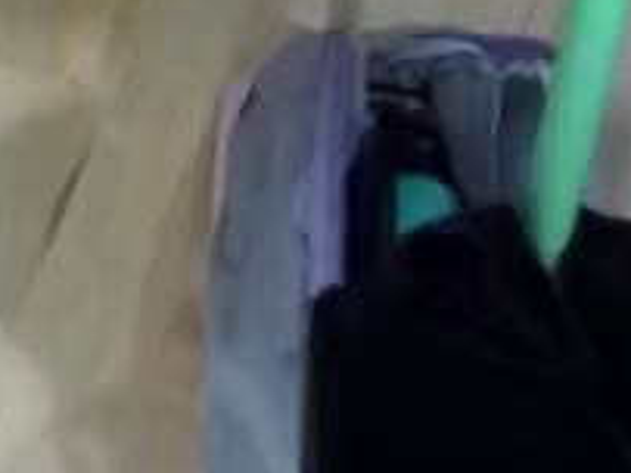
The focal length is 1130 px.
Please tell me the depth of the spot at <589, 110> as seen from the camera. Tell me briefly.
=> Around 19 cm.
Identify whichever of the spot at <116, 434> and the spot at <234, 272> lies farther from the camera. Answer in a sentence.
=> It's the spot at <116, 434>.
Give the depth of the spot at <13, 113> relative to the camera. Tell me briefly.
=> Somewhere near 35 cm.
What's the distance from my viewpoint to the spot at <268, 126>? Answer in a sentence.
=> It's 31 cm away.
Tell me the distance from the viewpoint to the spot at <256, 300>. Tell me briefly.
=> About 29 cm.
Please tell me the depth of the spot at <234, 328> as seen from the camera. Tell me briefly.
=> Around 30 cm.
